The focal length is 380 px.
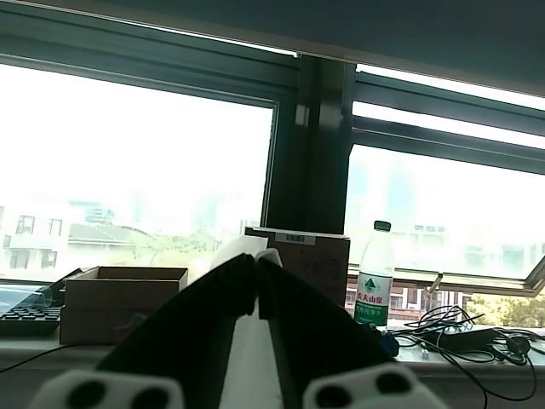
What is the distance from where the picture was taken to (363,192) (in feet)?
3.496

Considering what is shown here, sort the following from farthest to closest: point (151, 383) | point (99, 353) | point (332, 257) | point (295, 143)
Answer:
point (295, 143)
point (332, 257)
point (99, 353)
point (151, 383)

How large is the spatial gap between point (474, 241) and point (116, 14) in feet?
3.497

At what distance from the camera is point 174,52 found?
0.832 meters

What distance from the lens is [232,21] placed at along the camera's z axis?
20.41 inches

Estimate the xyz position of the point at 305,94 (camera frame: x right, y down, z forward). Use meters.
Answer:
(0.048, -0.230, 0.800)

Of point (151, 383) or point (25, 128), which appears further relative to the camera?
point (25, 128)

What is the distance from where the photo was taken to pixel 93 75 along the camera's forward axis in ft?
2.686

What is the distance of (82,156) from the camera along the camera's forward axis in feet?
2.774

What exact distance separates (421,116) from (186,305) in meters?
1.086

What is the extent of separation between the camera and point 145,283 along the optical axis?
0.568 m

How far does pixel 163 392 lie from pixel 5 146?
3.115 ft

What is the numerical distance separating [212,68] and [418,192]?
0.653 meters

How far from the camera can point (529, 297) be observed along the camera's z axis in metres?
1.183

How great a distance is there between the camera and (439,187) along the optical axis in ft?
3.634

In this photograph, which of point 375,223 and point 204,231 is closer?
point 375,223

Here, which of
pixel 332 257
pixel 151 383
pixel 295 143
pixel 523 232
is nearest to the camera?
pixel 151 383

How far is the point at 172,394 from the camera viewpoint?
0.237 feet

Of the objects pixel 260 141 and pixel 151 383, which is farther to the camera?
pixel 260 141

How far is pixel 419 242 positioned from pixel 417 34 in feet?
2.218

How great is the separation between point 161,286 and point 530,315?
114.6cm

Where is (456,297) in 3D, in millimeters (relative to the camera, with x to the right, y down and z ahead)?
(516, 274, 1138)

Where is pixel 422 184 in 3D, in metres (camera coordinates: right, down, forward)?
(0.401, -0.058, 1.097)
